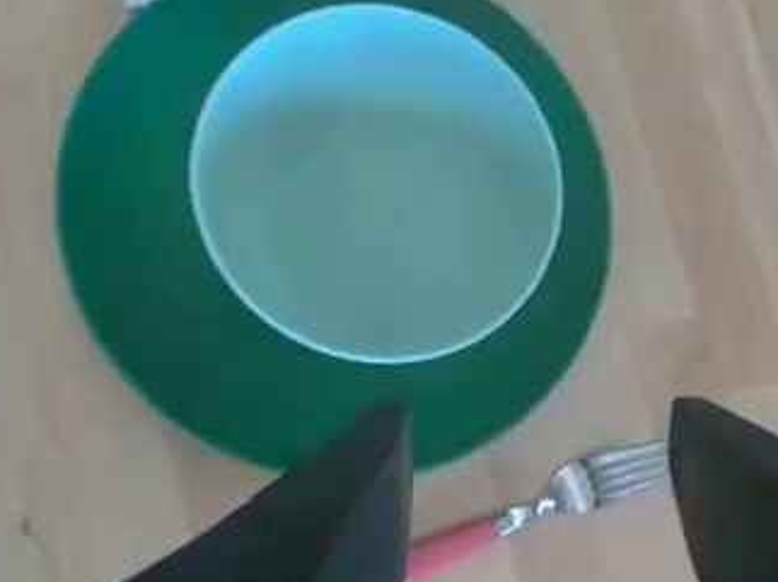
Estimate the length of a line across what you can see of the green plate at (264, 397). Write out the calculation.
Physical size ~ 25.1 cm
Edges: (59, 207), (607, 207)
Apparent size = 607 - 59 = 548 px
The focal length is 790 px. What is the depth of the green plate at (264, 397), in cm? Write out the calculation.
Depth = focal length * physical size / apparent size = 790 * 25.1 / 548 = 36.2 cm
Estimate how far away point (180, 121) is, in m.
0.36
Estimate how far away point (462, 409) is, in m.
0.37
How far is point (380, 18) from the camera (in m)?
0.33
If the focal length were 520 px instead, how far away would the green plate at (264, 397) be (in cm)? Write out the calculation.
Depth = focal length * physical size / apparent size = 520 * 25.1 / 548 = 23.8 cm
